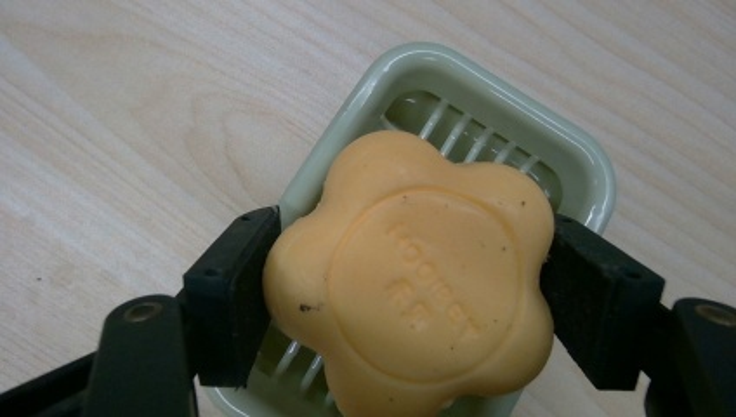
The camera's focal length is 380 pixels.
Prompt: I'd like the distance from the camera to the surface at (243, 82). Give it in mm. Write numbers in words.
Response: one hundred forty-four millimetres

Prompt: I'd like the distance from the camera to the surface at (594, 82). Give it in mm. Write numbers in words.
Response: one hundred fifty-four millimetres

Prompt: I'd like the distance from the camera to the surface at (330, 346). Give it in mm. Write numbers in words.
Response: seventy-three millimetres

Prompt: I'd like the distance from the camera to the surface at (453, 282). Give it in mm. Write numbers in words.
Response: seventy-two millimetres

Prompt: I'd like the distance from the camera to the surface at (424, 386). Give it in mm. Write numbers in words.
Response: seventy-one millimetres

Prompt: I'd like the distance from the camera to the surface at (61, 280). Give it in mm. Write numbers in words.
Response: one hundred thirty-one millimetres

